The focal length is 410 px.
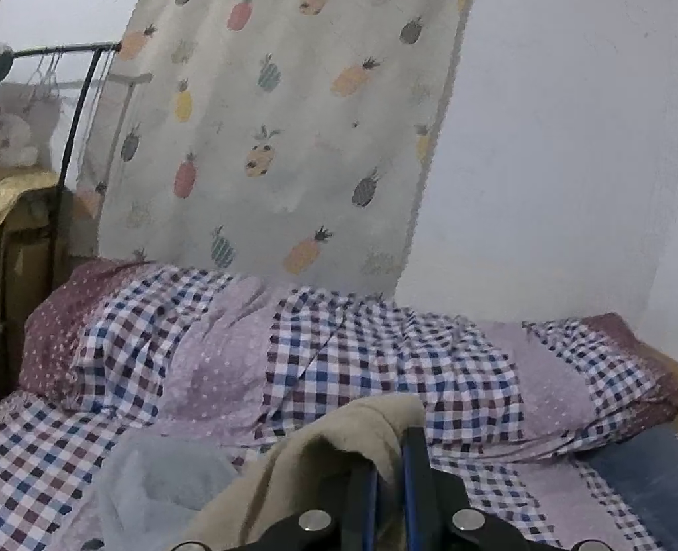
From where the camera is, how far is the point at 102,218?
1.293m

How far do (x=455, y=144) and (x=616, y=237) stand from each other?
745 mm

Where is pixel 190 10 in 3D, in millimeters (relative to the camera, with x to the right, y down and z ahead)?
(-558, -975, 1185)

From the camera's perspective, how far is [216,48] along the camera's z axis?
3.989 ft

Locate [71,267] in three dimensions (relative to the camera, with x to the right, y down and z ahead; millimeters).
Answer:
(-993, -65, 1280)

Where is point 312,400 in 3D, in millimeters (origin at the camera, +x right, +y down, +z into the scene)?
(-62, 275, 875)

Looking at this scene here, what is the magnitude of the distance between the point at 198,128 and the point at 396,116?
2.150 ft

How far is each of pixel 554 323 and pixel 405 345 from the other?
644 mm

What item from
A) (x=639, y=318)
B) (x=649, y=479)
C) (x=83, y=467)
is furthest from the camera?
(x=639, y=318)

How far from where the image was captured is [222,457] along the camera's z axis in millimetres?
676

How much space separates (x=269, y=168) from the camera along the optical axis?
129.2cm

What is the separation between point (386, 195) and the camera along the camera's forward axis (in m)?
1.316

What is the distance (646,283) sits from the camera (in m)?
1.368

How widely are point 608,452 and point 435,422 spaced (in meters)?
0.634

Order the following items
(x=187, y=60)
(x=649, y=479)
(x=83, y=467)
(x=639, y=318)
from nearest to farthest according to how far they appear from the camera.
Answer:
(x=83, y=467) < (x=649, y=479) < (x=187, y=60) < (x=639, y=318)

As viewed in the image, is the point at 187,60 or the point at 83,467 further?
the point at 187,60

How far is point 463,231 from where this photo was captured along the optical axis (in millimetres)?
1331

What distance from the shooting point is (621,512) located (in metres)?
0.765

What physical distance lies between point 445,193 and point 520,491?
0.942 metres

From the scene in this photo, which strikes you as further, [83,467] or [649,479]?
[649,479]

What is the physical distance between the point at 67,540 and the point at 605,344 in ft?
4.832

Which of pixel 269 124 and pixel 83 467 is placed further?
pixel 269 124

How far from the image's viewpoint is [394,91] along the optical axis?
1.257m
